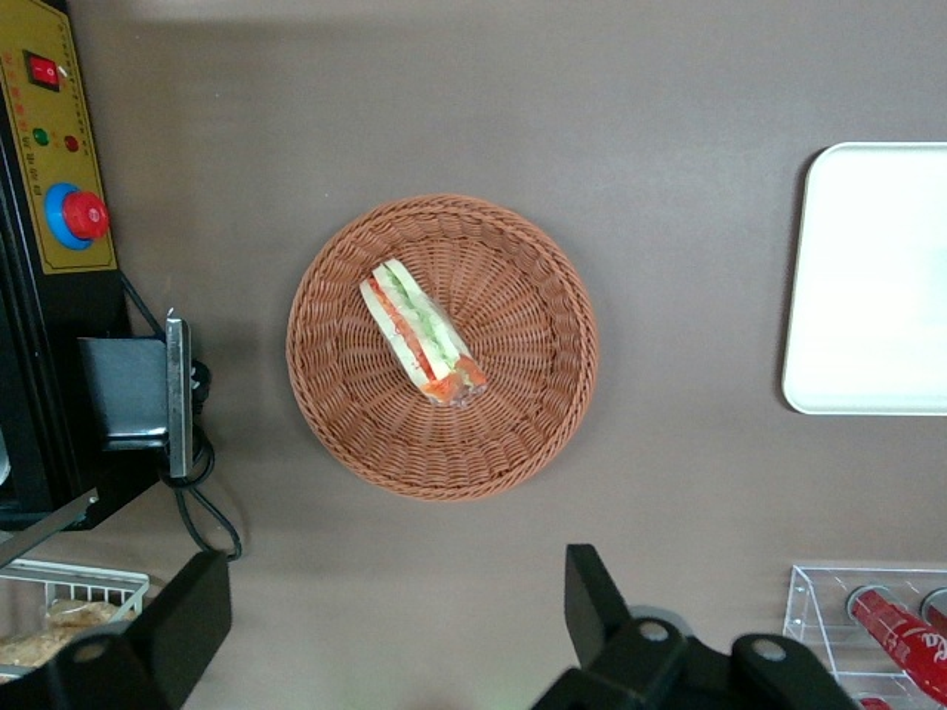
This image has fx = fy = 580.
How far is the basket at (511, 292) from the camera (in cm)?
54.3
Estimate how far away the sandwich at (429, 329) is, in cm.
49.8
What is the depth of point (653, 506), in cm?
62.5
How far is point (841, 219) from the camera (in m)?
0.554
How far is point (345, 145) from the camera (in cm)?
55.6
